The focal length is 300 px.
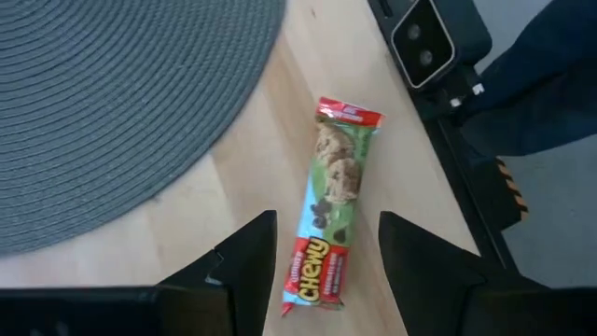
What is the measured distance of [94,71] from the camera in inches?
7.41

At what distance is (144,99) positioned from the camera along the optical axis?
18.8cm

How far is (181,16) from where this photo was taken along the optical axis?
203 mm

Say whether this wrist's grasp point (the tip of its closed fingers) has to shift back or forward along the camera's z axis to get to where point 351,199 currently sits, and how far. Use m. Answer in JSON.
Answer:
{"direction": "forward", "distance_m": 0.065}

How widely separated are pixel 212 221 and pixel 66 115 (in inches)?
4.32

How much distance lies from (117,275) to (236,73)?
14.1 centimetres

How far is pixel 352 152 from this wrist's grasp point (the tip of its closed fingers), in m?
0.08

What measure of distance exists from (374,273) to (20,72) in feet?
0.82

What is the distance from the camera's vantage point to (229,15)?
0.21m

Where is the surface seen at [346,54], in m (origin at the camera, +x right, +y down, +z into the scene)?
(0.032, -0.083, 0.214)

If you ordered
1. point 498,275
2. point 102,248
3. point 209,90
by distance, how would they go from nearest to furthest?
1. point 498,275
2. point 102,248
3. point 209,90

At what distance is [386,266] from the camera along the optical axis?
9.7cm

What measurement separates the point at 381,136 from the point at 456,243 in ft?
0.28

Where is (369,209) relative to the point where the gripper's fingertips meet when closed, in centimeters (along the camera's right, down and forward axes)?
(3.4, 0.6, 8.4)

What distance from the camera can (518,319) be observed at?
0.153 feet

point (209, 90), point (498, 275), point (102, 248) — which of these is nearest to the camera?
point (498, 275)

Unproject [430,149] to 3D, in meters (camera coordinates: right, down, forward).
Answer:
(0.089, -0.014, 0.208)

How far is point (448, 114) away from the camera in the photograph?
0.21 metres

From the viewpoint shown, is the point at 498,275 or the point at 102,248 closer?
the point at 498,275

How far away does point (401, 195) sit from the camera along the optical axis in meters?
0.20

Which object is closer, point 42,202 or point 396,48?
point 42,202

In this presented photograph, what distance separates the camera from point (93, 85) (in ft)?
0.61

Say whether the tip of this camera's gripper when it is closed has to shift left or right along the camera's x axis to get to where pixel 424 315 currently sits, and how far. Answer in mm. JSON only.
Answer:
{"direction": "right", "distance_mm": 21}

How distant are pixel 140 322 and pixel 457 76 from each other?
197 millimetres

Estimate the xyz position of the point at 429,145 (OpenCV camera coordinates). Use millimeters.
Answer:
(89, -18, 208)

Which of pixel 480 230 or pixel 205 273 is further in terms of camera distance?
pixel 480 230

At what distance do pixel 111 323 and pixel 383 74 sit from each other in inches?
8.48
